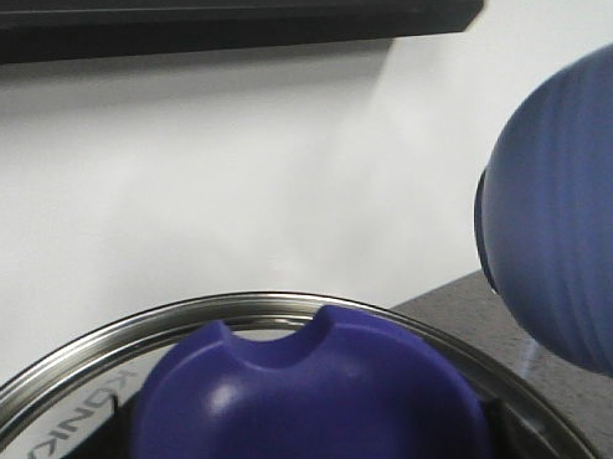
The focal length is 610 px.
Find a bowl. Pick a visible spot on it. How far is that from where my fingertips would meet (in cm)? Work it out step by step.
Where the fingertips would meet: pixel (315, 439), depth ≈ 11.6 cm
Bowl: pixel (577, 227), depth ≈ 22.8 cm
Ahead = object depth - fingertip depth = 22.8 - 11.6 = 11.2 cm
Right of the fingertips ≈ 9.7 cm
Down from the fingertips ≈ -4.7 cm
Straight-line distance = sqrt(ahead^2 + right^2 + down^2) = sqrt(11.2^2 + 9.7^2 + (-4.7)^2) = 15.5 cm
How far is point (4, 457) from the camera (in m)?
0.15
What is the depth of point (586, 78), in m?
0.24
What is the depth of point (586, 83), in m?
0.24
